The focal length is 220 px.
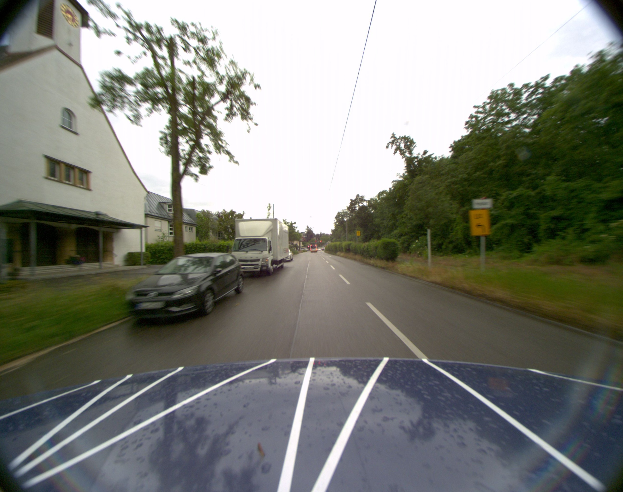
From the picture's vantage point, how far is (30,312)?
3.96 m

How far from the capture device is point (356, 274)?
12.6 meters

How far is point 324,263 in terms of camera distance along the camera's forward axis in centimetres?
2011

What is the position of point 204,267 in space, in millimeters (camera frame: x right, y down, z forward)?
(-3703, 641, 7498)

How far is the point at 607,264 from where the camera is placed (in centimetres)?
810

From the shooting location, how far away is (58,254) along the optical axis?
1284cm

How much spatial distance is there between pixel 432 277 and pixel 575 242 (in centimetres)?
744

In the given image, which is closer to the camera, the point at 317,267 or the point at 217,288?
the point at 217,288

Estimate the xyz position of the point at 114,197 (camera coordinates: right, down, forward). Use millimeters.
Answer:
(-14671, -3772, 16189)

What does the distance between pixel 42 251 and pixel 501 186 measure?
31.2 metres

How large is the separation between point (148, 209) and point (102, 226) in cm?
1486

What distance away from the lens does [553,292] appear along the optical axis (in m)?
4.77

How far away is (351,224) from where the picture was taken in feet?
257

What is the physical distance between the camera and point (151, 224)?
86.1 feet

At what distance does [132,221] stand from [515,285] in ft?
77.1

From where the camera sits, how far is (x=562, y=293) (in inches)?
184

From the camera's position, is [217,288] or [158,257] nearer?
[217,288]

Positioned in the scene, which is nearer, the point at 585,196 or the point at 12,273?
the point at 12,273

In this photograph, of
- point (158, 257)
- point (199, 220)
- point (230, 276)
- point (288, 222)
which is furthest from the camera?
point (288, 222)

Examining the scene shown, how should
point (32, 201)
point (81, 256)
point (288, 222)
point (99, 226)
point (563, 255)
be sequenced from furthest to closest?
point (288, 222) → point (99, 226) → point (81, 256) → point (32, 201) → point (563, 255)

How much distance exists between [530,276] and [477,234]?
2277 millimetres

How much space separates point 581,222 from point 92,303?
1964 cm

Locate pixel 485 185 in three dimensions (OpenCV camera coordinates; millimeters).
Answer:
(14180, -5156, 17917)
